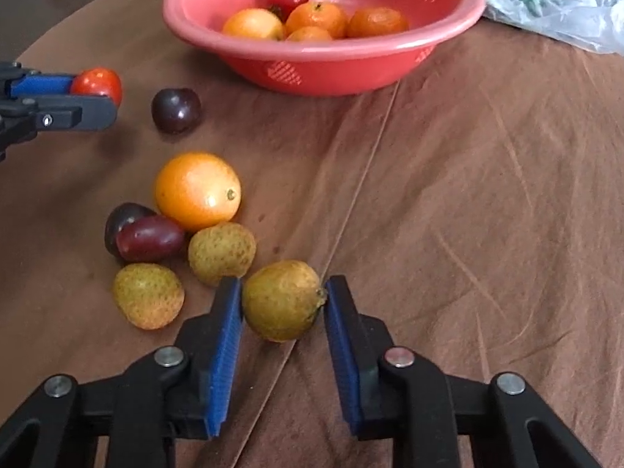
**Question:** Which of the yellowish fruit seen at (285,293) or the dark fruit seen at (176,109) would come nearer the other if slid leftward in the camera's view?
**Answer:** the yellowish fruit

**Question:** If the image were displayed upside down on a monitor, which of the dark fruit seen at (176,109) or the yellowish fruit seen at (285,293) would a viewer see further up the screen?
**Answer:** the yellowish fruit

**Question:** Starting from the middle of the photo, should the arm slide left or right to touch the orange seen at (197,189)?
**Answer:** left

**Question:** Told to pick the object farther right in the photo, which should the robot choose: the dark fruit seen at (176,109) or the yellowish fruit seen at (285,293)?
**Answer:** the yellowish fruit

